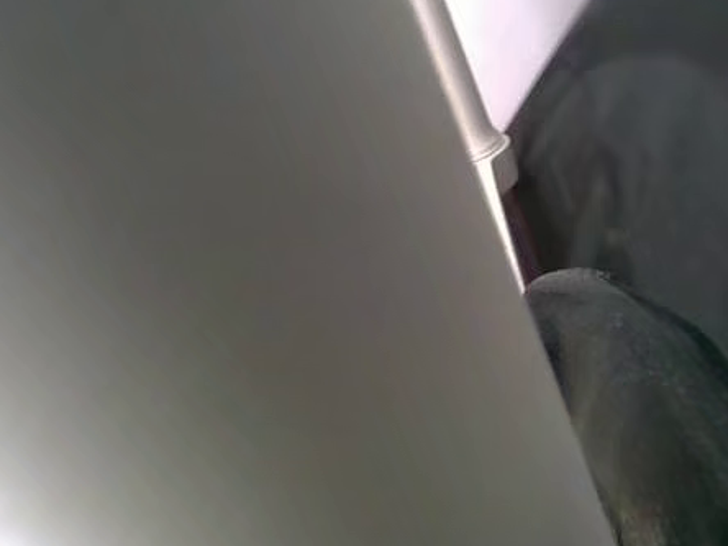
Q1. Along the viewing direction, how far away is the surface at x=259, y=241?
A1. 5.2cm.

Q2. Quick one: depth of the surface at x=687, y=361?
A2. Estimated at 6.8cm.

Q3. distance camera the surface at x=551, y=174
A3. I'd say 46.8cm.

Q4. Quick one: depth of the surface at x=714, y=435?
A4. The camera is 6.3cm from the surface at x=714, y=435.

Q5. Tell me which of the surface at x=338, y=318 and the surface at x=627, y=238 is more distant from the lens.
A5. The surface at x=627, y=238 lies farther out.

